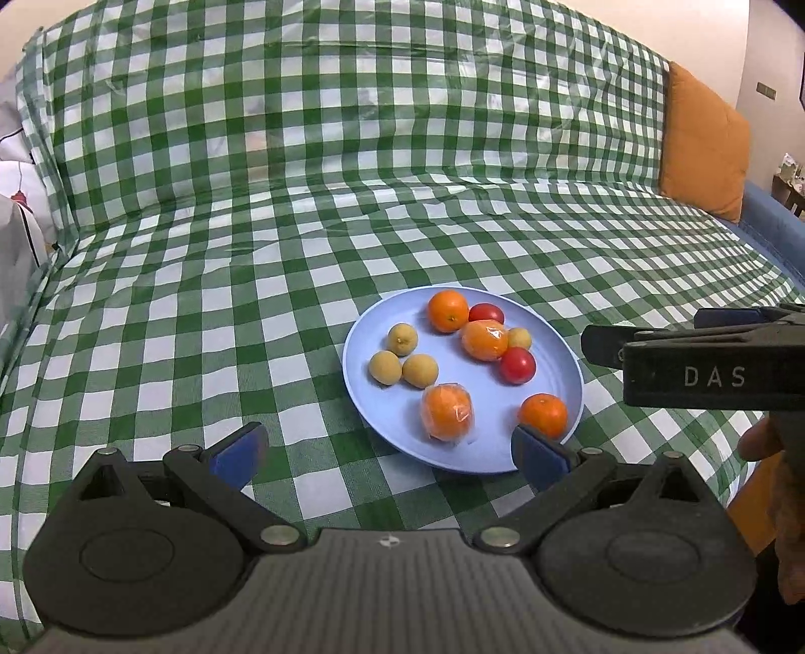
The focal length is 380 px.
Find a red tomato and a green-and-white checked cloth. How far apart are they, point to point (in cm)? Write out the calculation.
Red tomato: at (487, 313), depth ≈ 34.3 cm
Green-and-white checked cloth: at (251, 252), depth ≈ 43.1 cm
Difference in the image plane ≈ 27.5 cm
Depth difference = 43.1 - 34.3 = 8.8 cm
Distance = sqrt(difference in the image plane^2 + depth difference^2) = sqrt(27.5^2 + 8.8^2) = 28.9 cm
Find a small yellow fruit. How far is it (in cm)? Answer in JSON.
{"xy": [520, 338], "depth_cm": 32.4}
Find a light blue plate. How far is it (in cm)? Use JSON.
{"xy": [564, 352], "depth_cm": 31.5}
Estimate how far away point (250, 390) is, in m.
0.292
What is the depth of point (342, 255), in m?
0.436
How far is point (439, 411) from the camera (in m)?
0.253
